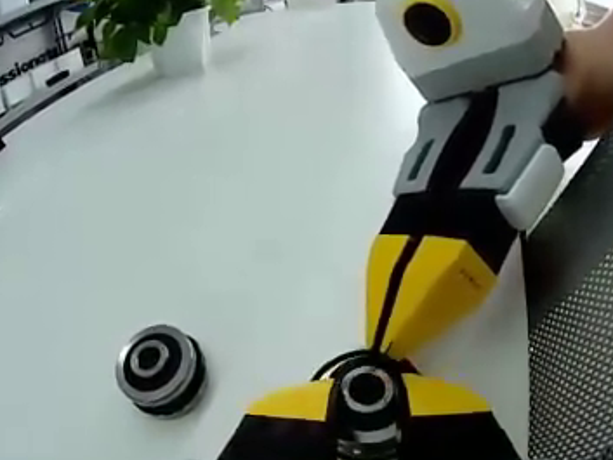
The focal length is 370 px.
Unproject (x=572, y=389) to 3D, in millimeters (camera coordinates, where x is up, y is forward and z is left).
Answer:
(-76, 123, -115)

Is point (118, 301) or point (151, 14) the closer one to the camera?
point (118, 301)

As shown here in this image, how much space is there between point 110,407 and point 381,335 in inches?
5.55

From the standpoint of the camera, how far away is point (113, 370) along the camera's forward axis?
16.9 centimetres

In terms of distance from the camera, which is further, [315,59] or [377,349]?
[315,59]

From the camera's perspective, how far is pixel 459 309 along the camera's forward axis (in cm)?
11.9

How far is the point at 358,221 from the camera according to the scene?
228 millimetres

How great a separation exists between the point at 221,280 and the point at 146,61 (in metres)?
1.082

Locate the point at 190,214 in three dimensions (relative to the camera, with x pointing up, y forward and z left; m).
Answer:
(0.011, 0.268, 0.088)

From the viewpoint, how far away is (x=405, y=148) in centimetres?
29.1

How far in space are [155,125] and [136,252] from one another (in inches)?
10.80

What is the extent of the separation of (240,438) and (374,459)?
67 millimetres

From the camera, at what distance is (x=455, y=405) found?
83 mm

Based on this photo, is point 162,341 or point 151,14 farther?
point 151,14

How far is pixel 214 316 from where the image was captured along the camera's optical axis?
188 millimetres

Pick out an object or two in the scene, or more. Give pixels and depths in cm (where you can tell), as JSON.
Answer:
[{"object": "rubber ring", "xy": [334, 363]}, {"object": "wheel", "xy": [370, 393], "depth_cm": 12.6}]

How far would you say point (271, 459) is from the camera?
2.67 inches

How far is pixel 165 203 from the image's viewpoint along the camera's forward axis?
286mm
